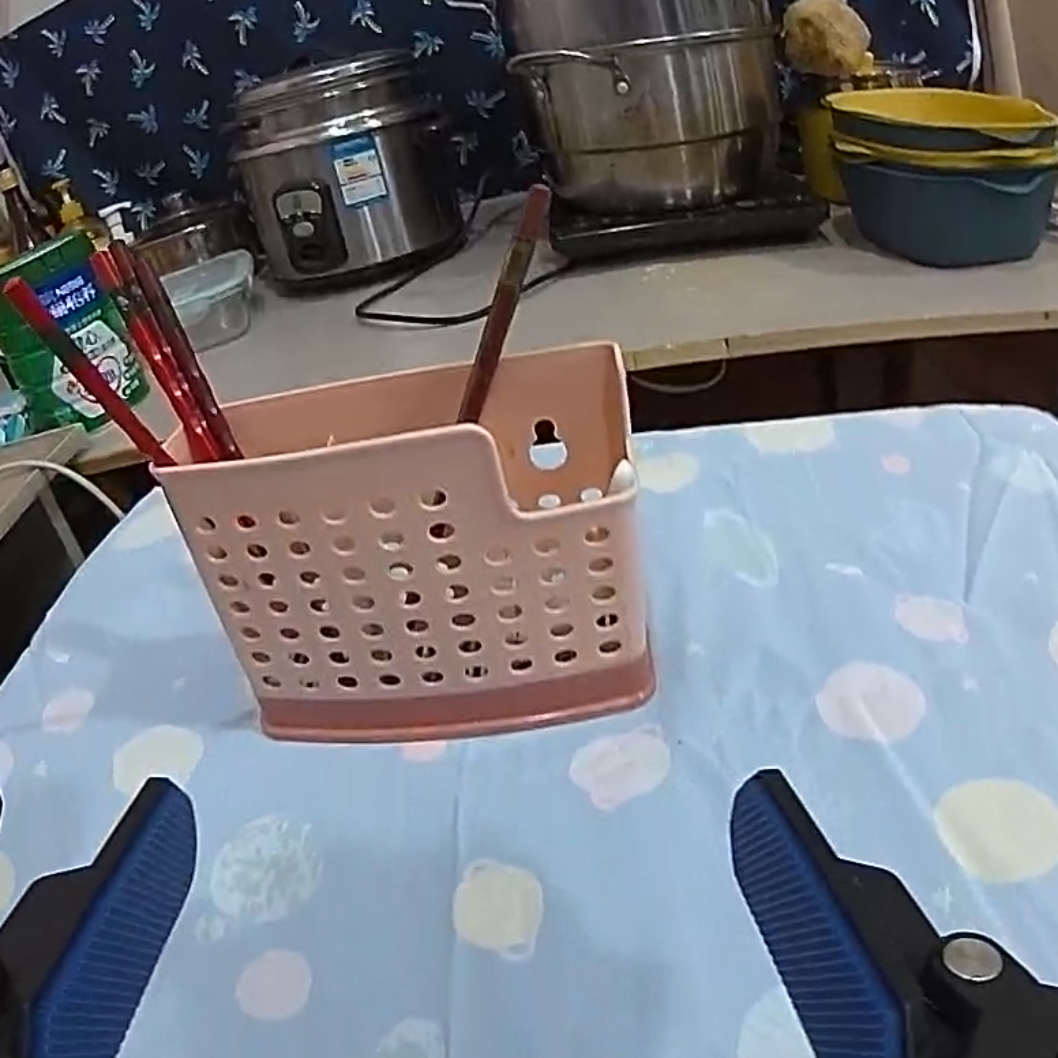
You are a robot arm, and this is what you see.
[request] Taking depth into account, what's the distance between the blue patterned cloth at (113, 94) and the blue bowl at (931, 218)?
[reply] ~111.5cm
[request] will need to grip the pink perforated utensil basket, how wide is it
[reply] 17.8cm
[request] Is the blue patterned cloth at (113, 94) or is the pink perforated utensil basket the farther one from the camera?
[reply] The blue patterned cloth, it's more distant.
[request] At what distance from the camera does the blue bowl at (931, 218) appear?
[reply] Depth: 61.8cm.
